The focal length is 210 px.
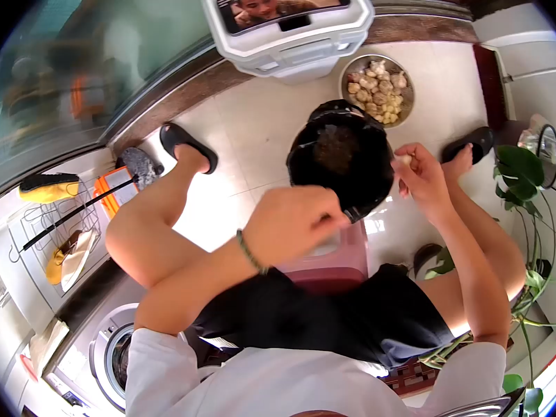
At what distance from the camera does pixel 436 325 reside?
273 millimetres

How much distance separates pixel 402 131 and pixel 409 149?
1.077 ft

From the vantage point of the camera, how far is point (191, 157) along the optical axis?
0.661 m

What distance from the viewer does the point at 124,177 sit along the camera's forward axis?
71.8cm

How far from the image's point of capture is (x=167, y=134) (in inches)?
27.25

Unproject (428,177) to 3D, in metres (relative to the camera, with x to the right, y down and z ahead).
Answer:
(0.218, -0.047, 0.252)

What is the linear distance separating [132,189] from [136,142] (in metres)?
0.206

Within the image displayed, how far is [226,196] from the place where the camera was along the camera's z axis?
755 mm

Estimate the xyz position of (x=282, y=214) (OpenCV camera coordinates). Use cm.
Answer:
(0.4, 0.6, 21.7)

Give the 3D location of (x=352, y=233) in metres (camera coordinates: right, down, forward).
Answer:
(0.225, 0.074, 0.619)

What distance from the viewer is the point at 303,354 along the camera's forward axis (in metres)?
0.276

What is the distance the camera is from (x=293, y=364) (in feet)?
0.793

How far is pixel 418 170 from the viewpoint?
0.282 m

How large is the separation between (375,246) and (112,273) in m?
0.974

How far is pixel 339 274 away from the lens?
507 millimetres
